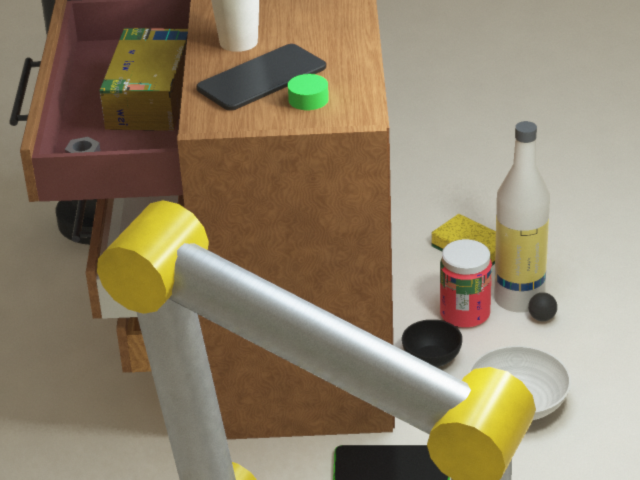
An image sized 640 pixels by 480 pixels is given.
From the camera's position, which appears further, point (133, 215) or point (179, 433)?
point (133, 215)

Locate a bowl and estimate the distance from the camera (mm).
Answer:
(432, 341), 2348 mm

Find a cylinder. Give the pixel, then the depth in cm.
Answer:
[308,92], 195.9 cm

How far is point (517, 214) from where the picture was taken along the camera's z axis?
2.30 meters

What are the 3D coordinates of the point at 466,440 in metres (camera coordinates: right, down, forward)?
(0.146, 0.200, 1.615)

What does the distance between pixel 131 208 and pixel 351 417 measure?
43.7 centimetres

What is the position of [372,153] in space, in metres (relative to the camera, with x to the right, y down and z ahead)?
(0.063, -0.104, 1.940)

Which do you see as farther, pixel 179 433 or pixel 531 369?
pixel 531 369

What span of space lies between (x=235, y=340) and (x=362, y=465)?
240 millimetres

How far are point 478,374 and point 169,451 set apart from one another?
65.8cm

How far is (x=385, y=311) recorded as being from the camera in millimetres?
2083

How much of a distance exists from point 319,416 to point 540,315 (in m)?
0.39

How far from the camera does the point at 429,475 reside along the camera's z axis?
2.13m

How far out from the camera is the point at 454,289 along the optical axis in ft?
7.67

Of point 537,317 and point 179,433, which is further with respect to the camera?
point 537,317

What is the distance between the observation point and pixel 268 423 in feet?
7.20

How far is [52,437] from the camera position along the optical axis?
7.307 feet

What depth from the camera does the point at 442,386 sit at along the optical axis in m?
1.64

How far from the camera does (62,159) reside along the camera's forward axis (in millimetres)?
1964
